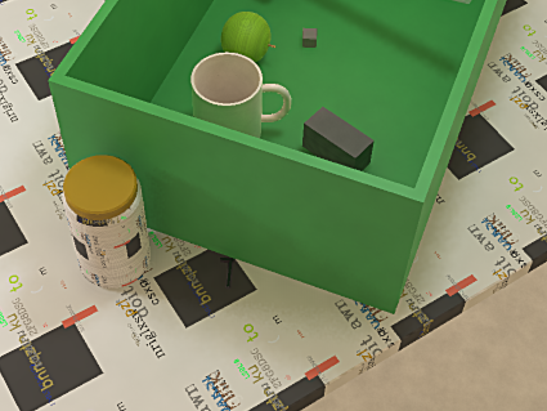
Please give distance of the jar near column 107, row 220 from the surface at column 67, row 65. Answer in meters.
Best guess: 0.167 m.
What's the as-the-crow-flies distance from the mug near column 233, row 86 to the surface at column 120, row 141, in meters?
Looks like 0.243 m.
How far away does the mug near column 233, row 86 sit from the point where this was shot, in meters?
It's 1.227 m away.
